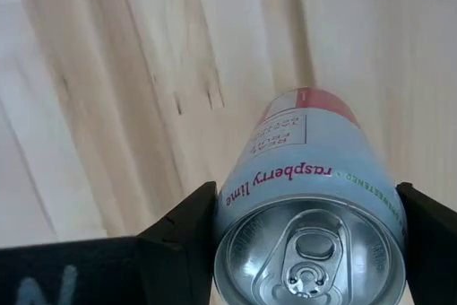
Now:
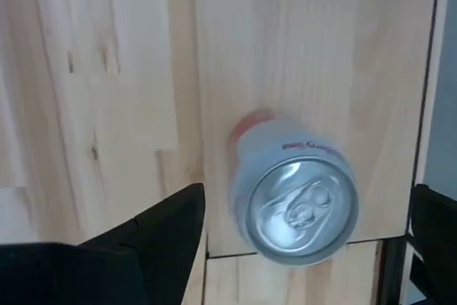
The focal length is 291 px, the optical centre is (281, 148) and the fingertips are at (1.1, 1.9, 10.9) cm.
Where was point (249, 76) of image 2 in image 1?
[371, 84]
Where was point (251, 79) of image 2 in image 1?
[373, 86]
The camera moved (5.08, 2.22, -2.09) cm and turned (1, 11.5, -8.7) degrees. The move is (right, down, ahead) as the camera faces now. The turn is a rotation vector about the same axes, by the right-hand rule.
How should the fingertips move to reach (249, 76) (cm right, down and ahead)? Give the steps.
Match in image 1: (371, 84)
Lens distortion: small
Without the rotation = (371, 84) rotated by (-1, -11.5, 8.7) degrees = (318, 101)
Parallax in x = 318 - 249 = 69 px
Pixels from centre = 318 - 281 = 37 px
Depth = (focal length · move right - pixels from centre · move ahead) / parallax = (291 · 5.08 - 37 · (-2.09)) / 69 = (1478.28 - (-77.33)) / 69 = 1555.61 / 69 = 22.5 cm
Right of the camera = (x - centre x) · depth / focal length = (249 - 281) · 22.5 / 291 = -2.5 cm
Down from the camera = (y - centre y) · depth / focal length = (76 - 148) · 22.5 / 291 = -5.6 cm
Offset = (right, down, depth) - fingertips = (-2.5, -5.6, 22.5) - (1.1, 1.9, 10.9) = (-3.6, -7.5, 11.6) cm
Between the fingers? no
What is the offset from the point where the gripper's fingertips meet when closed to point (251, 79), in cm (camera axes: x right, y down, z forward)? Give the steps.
Match in image 1: (373, 86)
Lens distortion: small
Without the rotation = (373, 86) rotated by (-1, -11.5, 8.7) degrees = (319, 104)
Parallax in x = 319 - 251 = 68 px
Pixels from centre = 319 - 281 = 38 px
Depth = (focal length · move right - pixels from centre · move ahead) / parallax = (291 · 5.08 - 38 · (-2.09)) / 68 = (1478.28 - (-79.42)) / 68 = 1557.7 / 68 = 22.9 cm
Right of the camera = (x - centre x) · depth / focal length = (251 - 281) · 22.9 / 291 = -2.4 cm
Down from the camera = (y - centre y) · depth / focal length = (79 - 148) · 22.9 / 291 = -5.4 cm
Offset = (right, down, depth) - fingertips = (-2.4, -5.4, 22.9) - (1.1, 1.9, 10.9) = (-3.5, -7.3, 12.0) cm
Between the fingers? no
